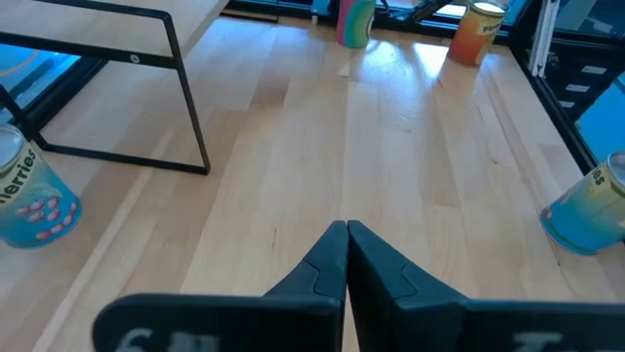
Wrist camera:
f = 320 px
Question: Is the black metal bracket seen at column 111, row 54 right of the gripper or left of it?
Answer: Hmm, left.

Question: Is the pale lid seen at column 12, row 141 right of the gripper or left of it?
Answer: Hmm, left.

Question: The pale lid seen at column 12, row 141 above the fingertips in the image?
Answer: Yes.

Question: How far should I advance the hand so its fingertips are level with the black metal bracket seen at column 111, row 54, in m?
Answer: Roughly 0.188 metres.

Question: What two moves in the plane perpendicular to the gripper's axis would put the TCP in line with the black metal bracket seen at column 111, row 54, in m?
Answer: Shift 0.183 metres left and 0.065 metres up.

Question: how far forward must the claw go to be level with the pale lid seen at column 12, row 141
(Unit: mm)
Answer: The pale lid seen at column 12, row 141 is 156 millimetres ahead.

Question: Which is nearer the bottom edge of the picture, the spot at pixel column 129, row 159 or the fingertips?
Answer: The fingertips are closer to the bottom edge than the spot at pixel column 129, row 159.

